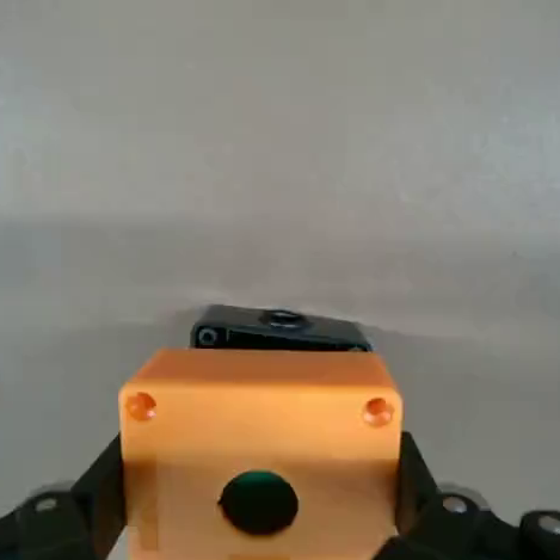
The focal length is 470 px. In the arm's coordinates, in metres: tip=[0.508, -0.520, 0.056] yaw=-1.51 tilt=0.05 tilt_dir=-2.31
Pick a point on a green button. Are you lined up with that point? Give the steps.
Green button: pixel (257, 503)
Spot straight below the gripper: (267, 443)
Offset right in the picture ≈ -0.002 m
Offset up in the picture ≈ -0.005 m
Picture right, in the arm's axes = (cos(yaw), sin(yaw)) = (cos(-1.51), sin(-1.51)) = (0.061, -0.998)
Picture up, in the arm's axes = (-sin(yaw), cos(yaw)) = (0.998, 0.061)
Move = offset right × picture right + offset up × picture up = -0.002 × (0.061, -0.998) + (-0.005) × (0.998, 0.061) = (-0.005, 0.002) m
New position = tip + move = (0.508, -0.520) + (-0.005, 0.002) = (0.503, -0.518) m
Length of the move = √((-0.005)² + 0.002²) = 0.005 m
Lined up (within 0.02 m)? 0.005 < 0.02, so yes
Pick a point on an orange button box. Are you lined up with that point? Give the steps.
Orange button box: pixel (260, 436)
Spot straight below the gripper: (267, 443)
Offset right in the picture ≈ -0.001 m
Offset up in the picture ≈ 0.016 m
Picture right, in the arm's axes = (cos(yaw), sin(yaw)) = (cos(-1.51), sin(-1.51)) = (0.061, -0.998)
Picture up, in the arm's axes = (-sin(yaw), cos(yaw)) = (0.998, 0.061)
Move = offset right × picture right + offset up × picture up = -0.001 × (0.061, -0.998) + 0.016 × (0.998, 0.061) = (0.016, 0.002) m
New position = tip + move = (0.508, -0.520) + (0.016, 0.002) = (0.524, -0.518) m
Length of the move = √(0.016² + 0.002²) = 0.016 m
Lined up (within 0.02 m)? 0.016 < 0.02, so yes
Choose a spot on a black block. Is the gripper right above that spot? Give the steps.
Black block: pixel (280, 328)
Spot straight below the gripper: (267, 443)
Offset right in the picture ≈ 0.004 m
Offset up in the picture ≈ 0.032 m
Picture right, in the arm's axes = (cos(yaw), sin(yaw)) = (cos(-1.51), sin(-1.51)) = (0.061, -0.998)
Picture up, in the arm's axes = (-sin(yaw), cos(yaw)) = (0.998, 0.061)
Move = offset right × picture right + offset up × picture up = 0.004 × (0.061, -0.998) + 0.032 × (0.998, 0.061) = (0.032, -0.002) m
New position = tip + move = (0.508, -0.520) + (0.032, -0.002) = (0.540, -0.522) m
Length of the move = √(0.032² + (-0.002)²) = 0.032 m
Lined up (within 0.02 m)? 0.032 ≥ 0.02, so no
